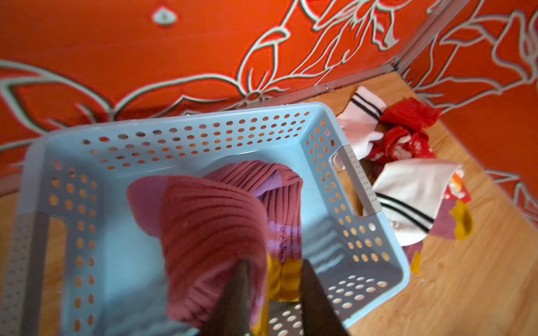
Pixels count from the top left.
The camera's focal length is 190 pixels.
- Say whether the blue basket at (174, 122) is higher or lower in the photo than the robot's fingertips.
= higher
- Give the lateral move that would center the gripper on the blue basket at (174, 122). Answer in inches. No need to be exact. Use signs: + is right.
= -4
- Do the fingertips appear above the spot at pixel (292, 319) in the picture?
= yes
